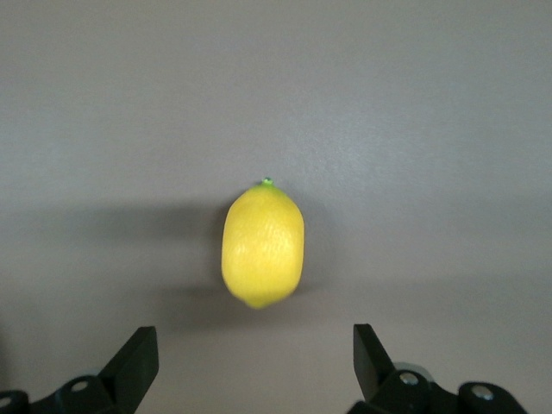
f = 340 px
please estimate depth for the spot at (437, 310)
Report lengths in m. 0.273 metres
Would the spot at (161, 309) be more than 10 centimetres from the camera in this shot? yep
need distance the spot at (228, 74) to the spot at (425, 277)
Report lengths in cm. 22.6 centimetres
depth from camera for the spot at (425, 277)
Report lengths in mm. 271 millimetres
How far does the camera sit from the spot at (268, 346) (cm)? 27.3 centimetres
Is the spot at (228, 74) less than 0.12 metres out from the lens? nope
